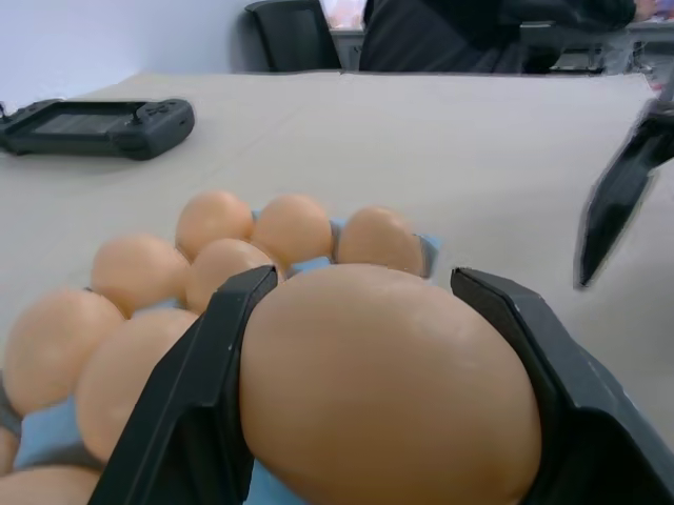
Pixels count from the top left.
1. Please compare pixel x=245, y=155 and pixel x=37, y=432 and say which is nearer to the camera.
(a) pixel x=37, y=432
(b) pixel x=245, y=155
(a)
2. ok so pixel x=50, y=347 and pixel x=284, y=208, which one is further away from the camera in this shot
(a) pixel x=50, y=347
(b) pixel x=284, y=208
(b)
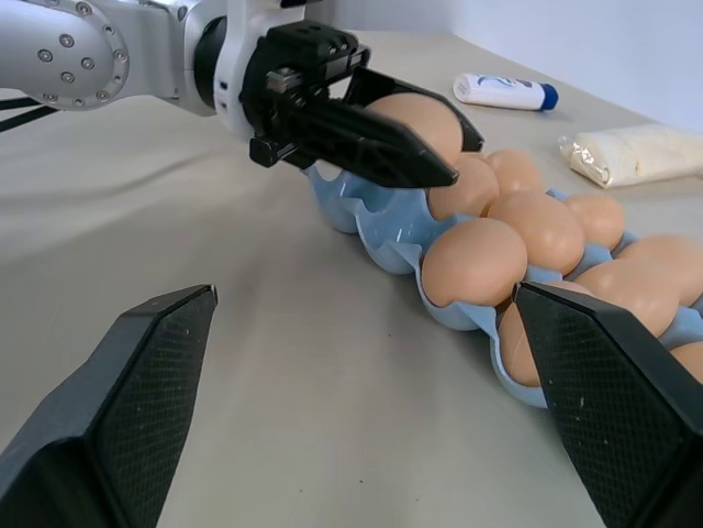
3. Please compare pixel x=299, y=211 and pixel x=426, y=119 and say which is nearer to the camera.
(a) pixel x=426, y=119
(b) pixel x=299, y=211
(a)
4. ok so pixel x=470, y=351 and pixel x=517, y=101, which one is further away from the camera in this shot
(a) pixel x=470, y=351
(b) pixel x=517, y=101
(b)
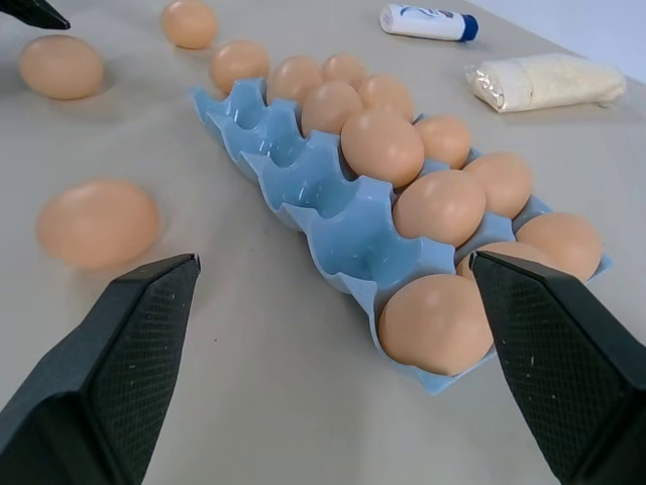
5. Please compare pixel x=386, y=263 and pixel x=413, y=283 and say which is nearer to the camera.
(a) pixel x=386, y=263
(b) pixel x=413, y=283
(b)
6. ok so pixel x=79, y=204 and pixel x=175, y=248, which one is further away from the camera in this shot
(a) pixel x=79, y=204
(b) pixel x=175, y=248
(b)
